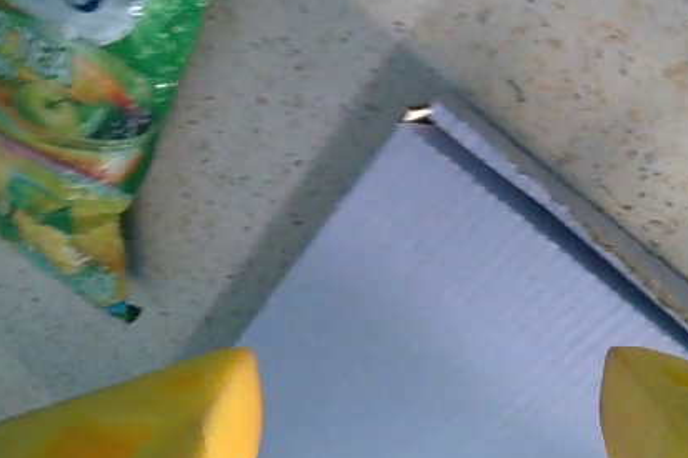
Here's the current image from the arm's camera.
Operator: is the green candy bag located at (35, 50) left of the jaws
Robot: yep
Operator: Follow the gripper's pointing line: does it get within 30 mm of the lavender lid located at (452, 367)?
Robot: nope
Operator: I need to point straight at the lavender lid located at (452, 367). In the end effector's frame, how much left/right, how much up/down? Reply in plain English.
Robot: In the gripper's own frame, pointing the fingers straight at the lavender lid located at (452, 367) calls for a shift of 8 mm right and 72 mm down.
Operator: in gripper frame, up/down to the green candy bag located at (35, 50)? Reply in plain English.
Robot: In the wrist view, the vertical jog that puts the tool tip in line with the green candy bag located at (35, 50) is 8 mm up.
